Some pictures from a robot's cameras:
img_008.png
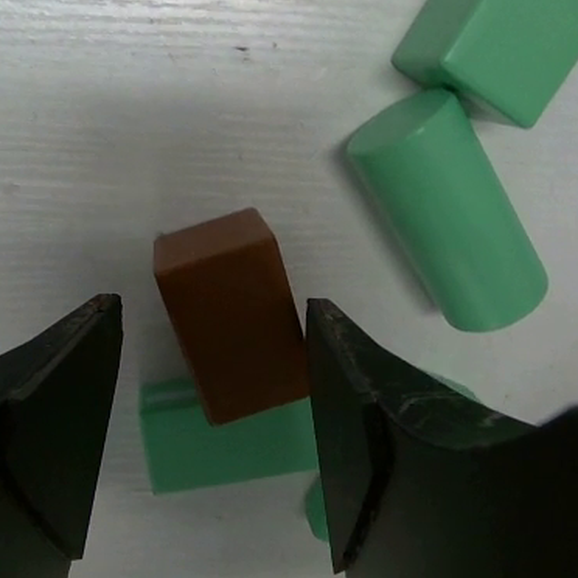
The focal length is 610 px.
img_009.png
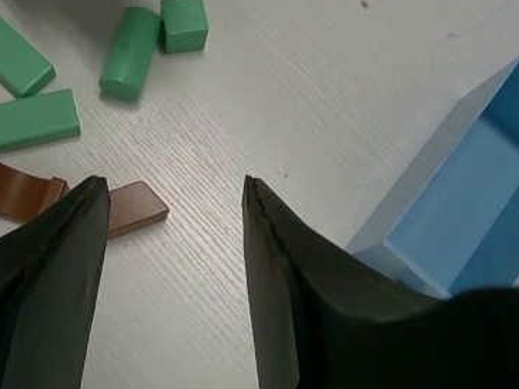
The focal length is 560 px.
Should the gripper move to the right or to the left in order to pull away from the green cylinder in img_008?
left
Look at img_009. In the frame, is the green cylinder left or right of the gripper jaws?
left
